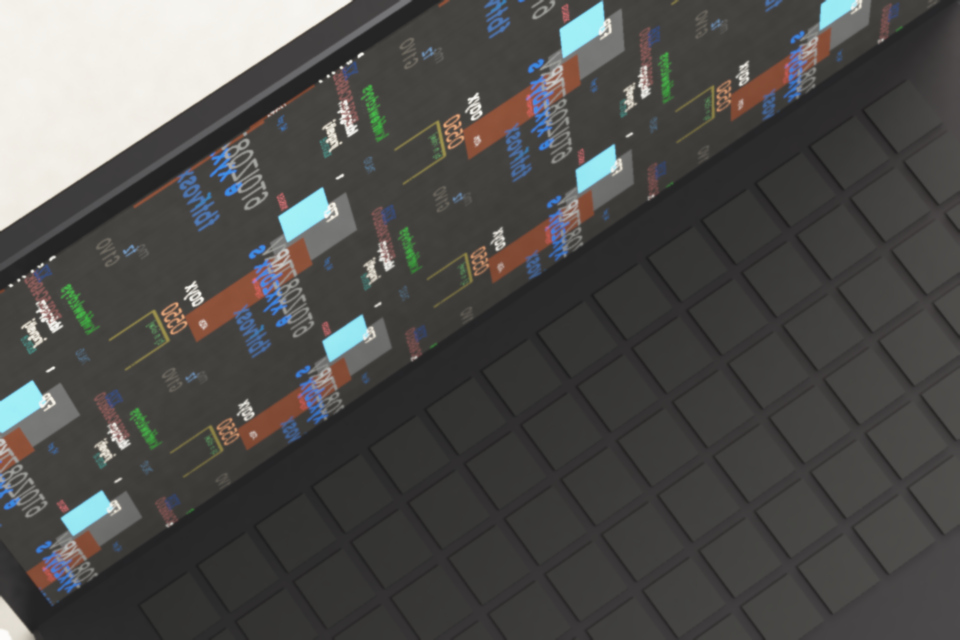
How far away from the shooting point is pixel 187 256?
2.197 ft

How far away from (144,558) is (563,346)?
130mm

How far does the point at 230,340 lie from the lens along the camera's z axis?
721 mm

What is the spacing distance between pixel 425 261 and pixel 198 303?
3.27 inches

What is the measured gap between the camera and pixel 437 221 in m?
0.741

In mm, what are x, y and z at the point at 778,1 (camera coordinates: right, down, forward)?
(78, -83, 762)

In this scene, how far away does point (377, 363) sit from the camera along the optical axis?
792 millimetres

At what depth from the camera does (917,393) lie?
81.0 cm

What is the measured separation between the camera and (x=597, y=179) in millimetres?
783

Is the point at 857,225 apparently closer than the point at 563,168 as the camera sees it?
No

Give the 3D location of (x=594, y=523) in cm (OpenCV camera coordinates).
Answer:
(3.1, 5.6, 80.0)

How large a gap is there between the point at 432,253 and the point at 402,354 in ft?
0.169

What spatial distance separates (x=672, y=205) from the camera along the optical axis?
0.827 m

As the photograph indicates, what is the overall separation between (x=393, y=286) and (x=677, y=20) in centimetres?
10.1

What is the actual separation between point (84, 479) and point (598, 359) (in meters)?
0.157

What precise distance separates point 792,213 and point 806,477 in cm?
7.6

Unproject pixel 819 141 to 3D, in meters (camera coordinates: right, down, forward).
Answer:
(0.096, -0.051, 0.830)

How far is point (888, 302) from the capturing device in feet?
2.679

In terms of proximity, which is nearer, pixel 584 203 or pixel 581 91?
pixel 581 91

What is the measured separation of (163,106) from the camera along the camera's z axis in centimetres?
85.1
